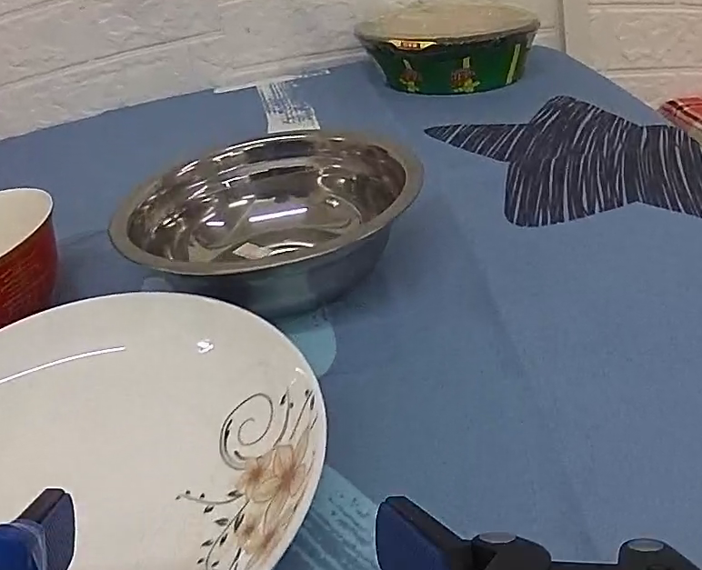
### What's the depth of pixel (23,204) in this frame? Give it in mm. Roughly is fine.
341 mm

### how far is it pixel (274,52) to pixel (390,216)
Give it in mm. Roughly is fine.
449 mm

### How far away does pixel (558,106) sit from the point where this was shot? Give it in mm. Roughly is fine.
499 mm

### Between pixel (23,204) and pixel (637,5), how far is it? Give it in mm. Roughly is fine.
657 mm

